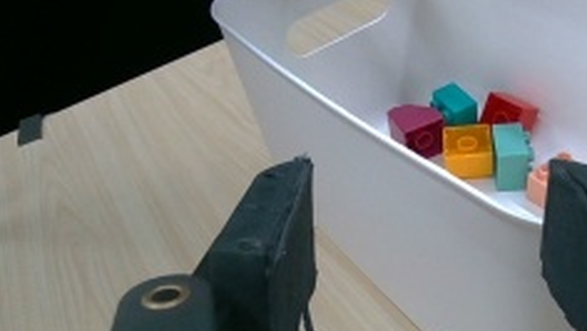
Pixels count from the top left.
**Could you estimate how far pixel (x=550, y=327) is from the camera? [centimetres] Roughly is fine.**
17cm

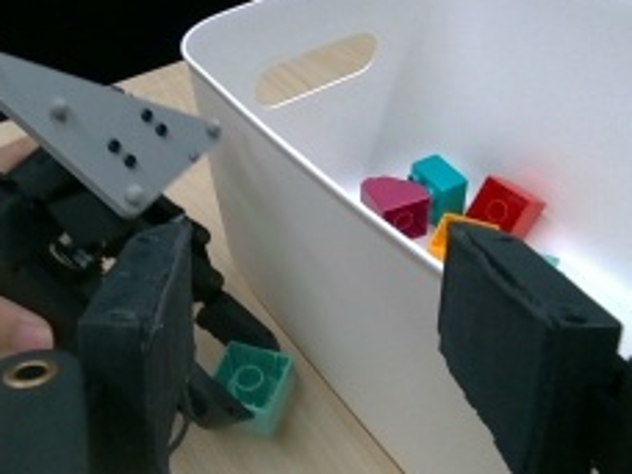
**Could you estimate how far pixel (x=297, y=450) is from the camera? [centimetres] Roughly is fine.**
28cm

